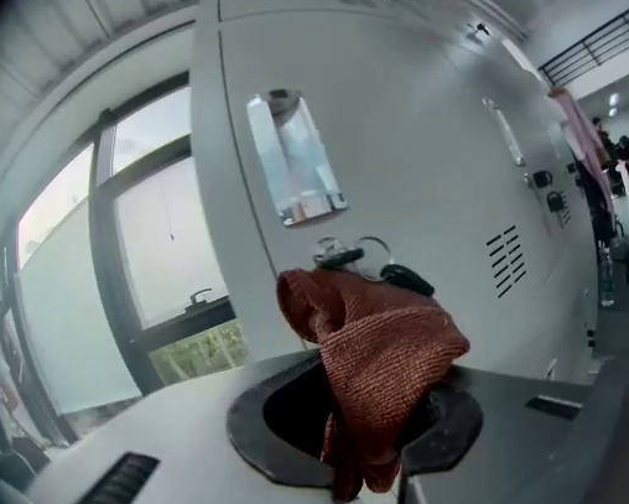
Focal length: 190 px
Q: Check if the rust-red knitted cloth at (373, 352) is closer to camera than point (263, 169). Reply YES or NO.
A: YES
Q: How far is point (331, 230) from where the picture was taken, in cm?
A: 11.6
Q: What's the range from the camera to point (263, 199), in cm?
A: 11.3
